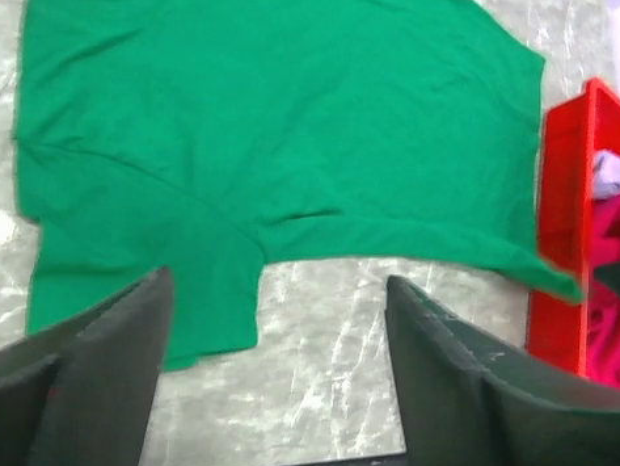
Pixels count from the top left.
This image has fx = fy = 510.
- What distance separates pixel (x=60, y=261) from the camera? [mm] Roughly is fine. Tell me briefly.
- About 343 mm from the camera.
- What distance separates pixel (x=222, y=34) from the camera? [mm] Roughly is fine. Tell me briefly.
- About 446 mm from the camera.
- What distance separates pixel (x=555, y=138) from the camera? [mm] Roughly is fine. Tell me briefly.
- About 687 mm from the camera.
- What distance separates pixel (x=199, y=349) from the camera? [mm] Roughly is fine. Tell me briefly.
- About 385 mm from the camera.
